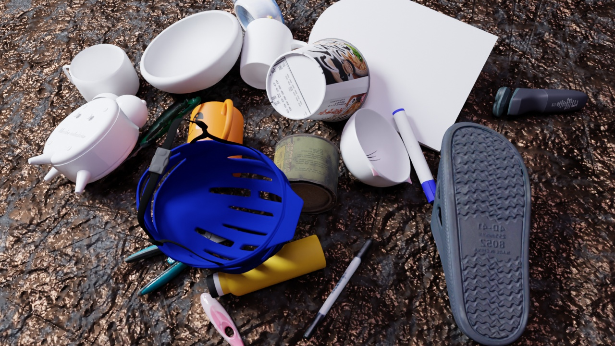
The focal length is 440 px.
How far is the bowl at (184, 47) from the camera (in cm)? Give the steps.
Opposite edges: (144, 78), (241, 30)
Physical span parallel to the image plane ≈ 18.0 cm
Span in pixels = √((241 − 144)² + (78 − 30)²) = 108 px
Distance from the camera = focal length × physical span / span in pixels = 440 × 18.0 / 108 = 73.3 cm
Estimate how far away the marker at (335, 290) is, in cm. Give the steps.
Opposite edges: (371, 239), (305, 338)
Physical span parallel to the image plane ≈ 14.7 cm
Span in pixels = √((371 − 305)² + (338 − 239)²) = 119 px
Distance from the camera = focal length × physical span / span in pixels = 440 × 14.7 / 119 = 54.4 cm
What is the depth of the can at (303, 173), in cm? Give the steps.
Opposite edges: (307, 134), (307, 213)
Physical span parallel to the image plane ≈ 10.7 cm
Span in pixels = 213 − 134 = 79 px
Distance from the camera = focal length × physical span / span in pixels = 440 × 10.7 / 79 = 59.6 cm
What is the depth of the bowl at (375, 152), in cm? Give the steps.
Opposite edges: (373, 110), (373, 186)
Physical span parallel to the image plane ≈ 10.5 cm
Span in pixels = 186 − 110 = 76 px
Distance from the camera = focal length × physical span / span in pixels = 440 × 10.5 / 76 = 60.8 cm
